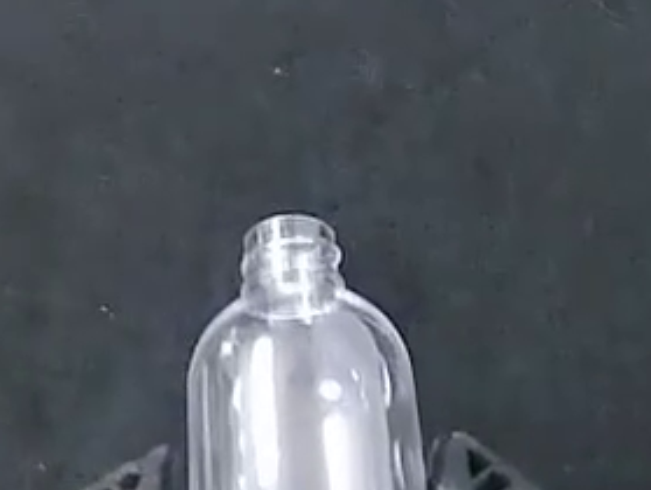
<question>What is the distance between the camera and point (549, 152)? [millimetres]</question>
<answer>236</answer>
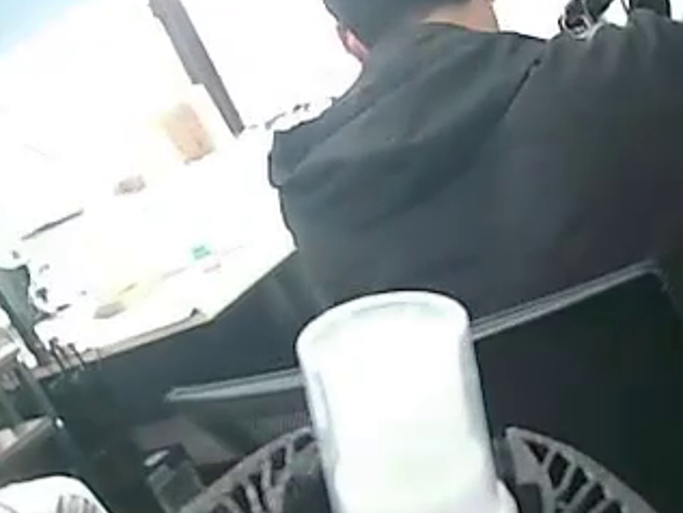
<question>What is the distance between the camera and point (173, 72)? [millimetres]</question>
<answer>2445</answer>
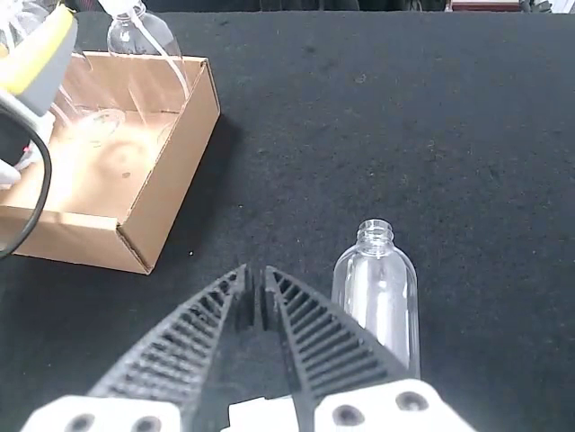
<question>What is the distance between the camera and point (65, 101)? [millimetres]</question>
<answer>334</answer>
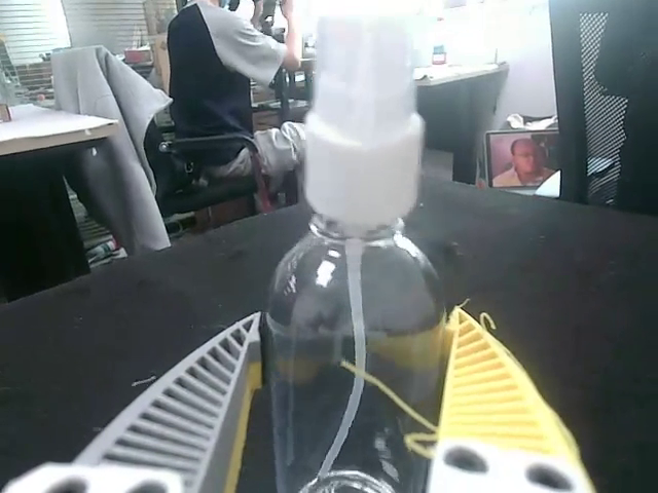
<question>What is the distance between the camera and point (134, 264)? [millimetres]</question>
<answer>335</answer>
